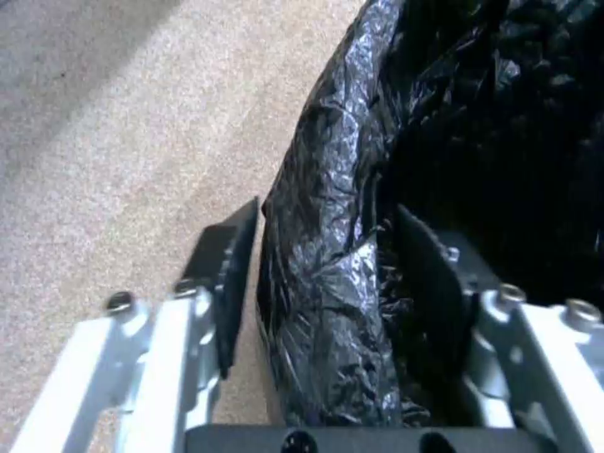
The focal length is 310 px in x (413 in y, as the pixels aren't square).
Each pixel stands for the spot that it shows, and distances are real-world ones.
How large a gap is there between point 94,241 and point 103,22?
0.689ft

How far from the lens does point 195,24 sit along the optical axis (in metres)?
0.40

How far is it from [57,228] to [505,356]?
0.38 meters

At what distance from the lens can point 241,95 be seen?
0.39 m

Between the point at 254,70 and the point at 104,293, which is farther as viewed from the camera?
the point at 254,70

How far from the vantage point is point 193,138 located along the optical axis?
14.11 inches

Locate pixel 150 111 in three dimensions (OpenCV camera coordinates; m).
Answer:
(-0.174, -0.099, 0.354)

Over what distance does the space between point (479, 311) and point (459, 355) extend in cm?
1.3

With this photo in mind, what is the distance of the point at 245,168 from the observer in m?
0.36

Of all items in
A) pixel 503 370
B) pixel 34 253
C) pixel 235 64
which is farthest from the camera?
pixel 235 64

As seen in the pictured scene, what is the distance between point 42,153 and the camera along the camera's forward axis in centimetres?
32.3

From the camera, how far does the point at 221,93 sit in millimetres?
381

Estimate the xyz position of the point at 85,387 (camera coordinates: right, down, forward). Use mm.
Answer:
(-43, 24, 61)

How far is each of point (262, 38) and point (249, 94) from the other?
0.236 feet

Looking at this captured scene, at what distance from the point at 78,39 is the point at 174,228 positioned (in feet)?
0.69

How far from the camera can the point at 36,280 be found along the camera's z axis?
0.958ft

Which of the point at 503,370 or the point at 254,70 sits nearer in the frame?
the point at 503,370

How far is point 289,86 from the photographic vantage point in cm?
40.3

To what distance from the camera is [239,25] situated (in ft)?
1.35

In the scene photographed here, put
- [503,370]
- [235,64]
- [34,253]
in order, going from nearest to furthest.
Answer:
[503,370] < [34,253] < [235,64]

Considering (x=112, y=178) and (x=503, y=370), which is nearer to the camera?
(x=503, y=370)

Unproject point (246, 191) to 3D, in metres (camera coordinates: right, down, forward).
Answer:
(-0.063, -0.030, 0.357)

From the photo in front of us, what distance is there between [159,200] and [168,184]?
1.7cm
